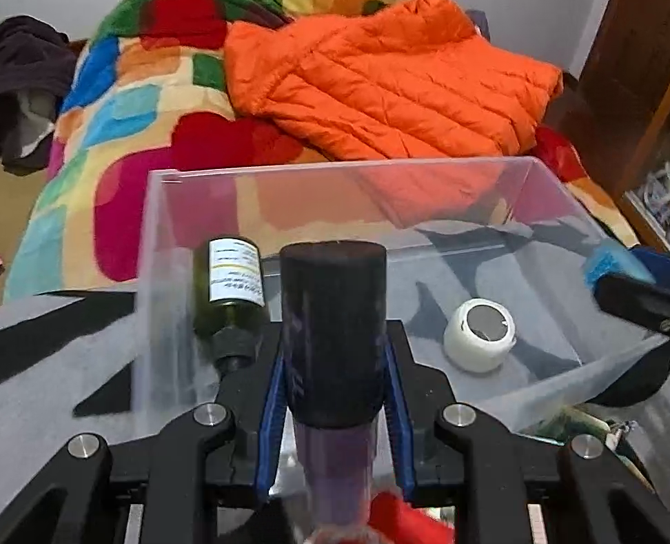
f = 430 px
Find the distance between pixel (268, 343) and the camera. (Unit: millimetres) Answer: 112 millimeters
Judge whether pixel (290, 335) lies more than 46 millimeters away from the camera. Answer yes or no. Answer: yes
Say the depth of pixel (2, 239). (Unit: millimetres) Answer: 557 millimeters
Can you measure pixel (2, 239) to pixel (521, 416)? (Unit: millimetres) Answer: 762 millimeters
